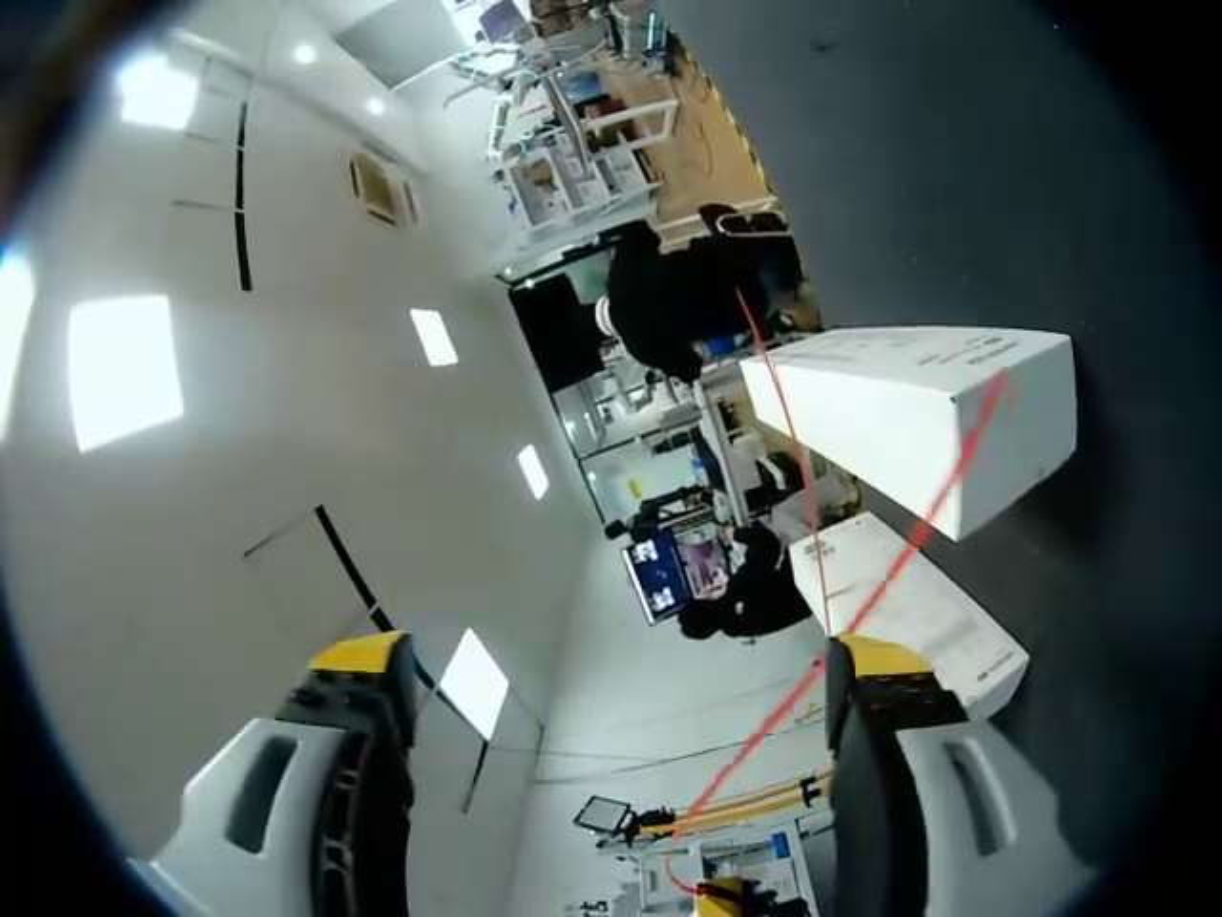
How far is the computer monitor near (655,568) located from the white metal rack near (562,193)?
376.6 cm
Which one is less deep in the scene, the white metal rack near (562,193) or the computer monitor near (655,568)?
The computer monitor
